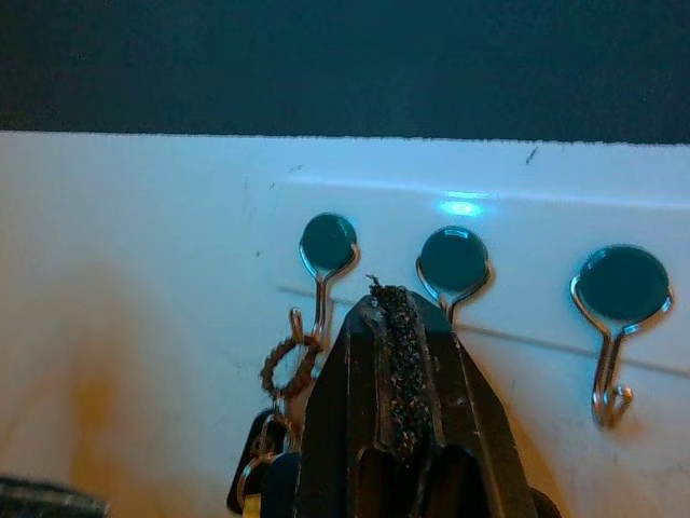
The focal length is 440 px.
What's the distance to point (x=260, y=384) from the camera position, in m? ~0.154 m
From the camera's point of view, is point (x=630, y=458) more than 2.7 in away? yes
